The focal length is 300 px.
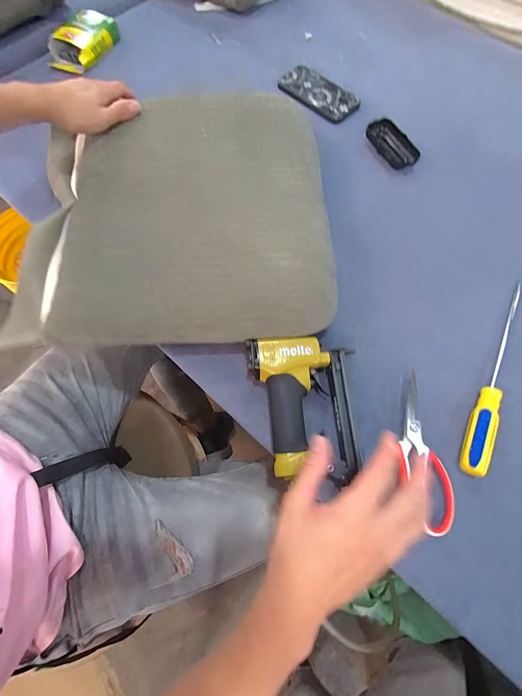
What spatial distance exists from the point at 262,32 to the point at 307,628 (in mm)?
1069

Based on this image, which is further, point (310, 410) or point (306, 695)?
point (306, 695)

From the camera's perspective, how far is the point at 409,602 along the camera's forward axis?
0.527m

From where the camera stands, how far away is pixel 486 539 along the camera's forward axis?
35.1cm

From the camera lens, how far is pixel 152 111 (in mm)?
490

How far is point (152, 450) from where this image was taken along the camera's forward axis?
55.1 centimetres

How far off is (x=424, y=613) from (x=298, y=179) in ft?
2.399

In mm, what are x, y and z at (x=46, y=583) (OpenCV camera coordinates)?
(-243, 267, 344)

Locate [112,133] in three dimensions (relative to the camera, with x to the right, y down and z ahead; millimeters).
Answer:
(-234, -336, 477)

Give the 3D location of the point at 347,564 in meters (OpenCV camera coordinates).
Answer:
(0.069, 0.171, 0.240)

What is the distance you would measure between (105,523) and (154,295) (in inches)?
12.28

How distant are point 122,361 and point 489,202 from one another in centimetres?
71.0

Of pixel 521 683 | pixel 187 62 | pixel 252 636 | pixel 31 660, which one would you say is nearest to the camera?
pixel 252 636

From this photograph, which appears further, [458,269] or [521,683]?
[458,269]

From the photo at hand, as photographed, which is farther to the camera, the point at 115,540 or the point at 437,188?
the point at 437,188

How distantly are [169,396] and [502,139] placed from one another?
910 millimetres

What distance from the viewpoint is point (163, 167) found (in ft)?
1.472

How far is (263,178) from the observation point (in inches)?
17.51

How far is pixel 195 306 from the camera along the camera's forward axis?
36.7cm

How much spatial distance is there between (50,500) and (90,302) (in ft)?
0.827

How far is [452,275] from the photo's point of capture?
0.475 metres

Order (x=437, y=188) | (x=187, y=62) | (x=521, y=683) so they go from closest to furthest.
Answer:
(x=521, y=683), (x=437, y=188), (x=187, y=62)

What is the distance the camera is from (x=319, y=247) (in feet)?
1.340
